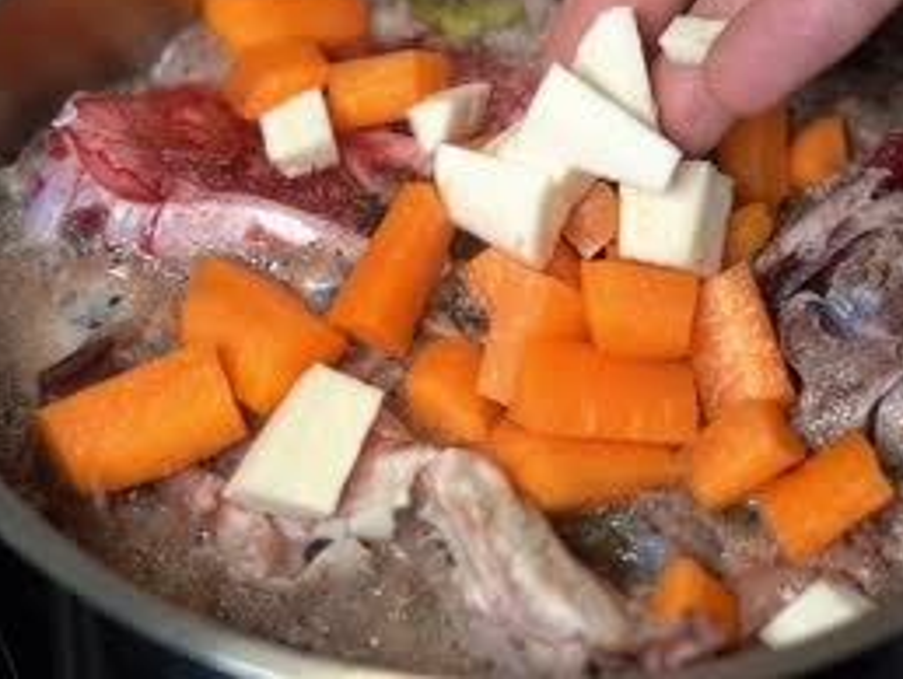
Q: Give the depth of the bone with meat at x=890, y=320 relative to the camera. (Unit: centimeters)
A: 56.9 centimeters.
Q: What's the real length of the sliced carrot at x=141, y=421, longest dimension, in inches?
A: 1.5 inches.
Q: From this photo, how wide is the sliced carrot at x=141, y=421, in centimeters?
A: 2.2 centimeters.
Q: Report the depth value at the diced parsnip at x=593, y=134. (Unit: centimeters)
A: 57.3 centimeters.
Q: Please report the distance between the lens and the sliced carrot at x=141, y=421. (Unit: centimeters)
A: 54.4 centimeters.
